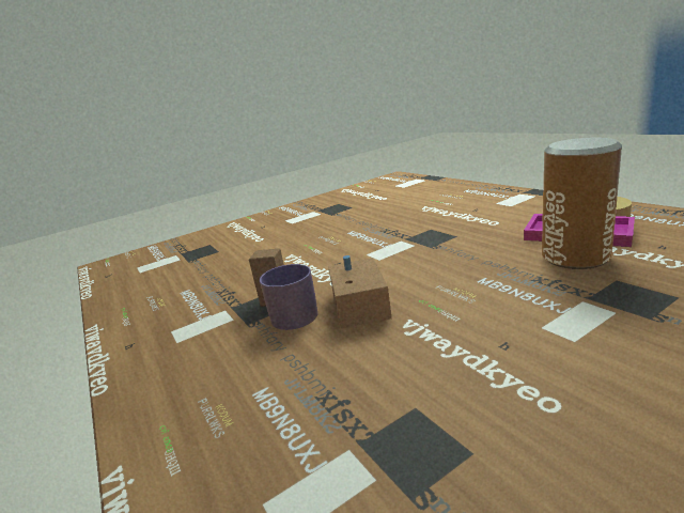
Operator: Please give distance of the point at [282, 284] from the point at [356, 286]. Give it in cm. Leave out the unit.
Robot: 8.8
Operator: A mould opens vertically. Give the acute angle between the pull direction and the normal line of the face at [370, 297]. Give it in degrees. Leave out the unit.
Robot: 90
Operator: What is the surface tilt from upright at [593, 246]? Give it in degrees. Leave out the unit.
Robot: 0
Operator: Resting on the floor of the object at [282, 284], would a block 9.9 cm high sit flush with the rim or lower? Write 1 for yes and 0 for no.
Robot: 0
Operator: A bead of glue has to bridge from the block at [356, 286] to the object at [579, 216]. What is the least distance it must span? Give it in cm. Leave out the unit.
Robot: 18.1
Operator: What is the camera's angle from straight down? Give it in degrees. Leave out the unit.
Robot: 68
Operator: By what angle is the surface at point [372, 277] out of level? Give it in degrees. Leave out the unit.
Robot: 0
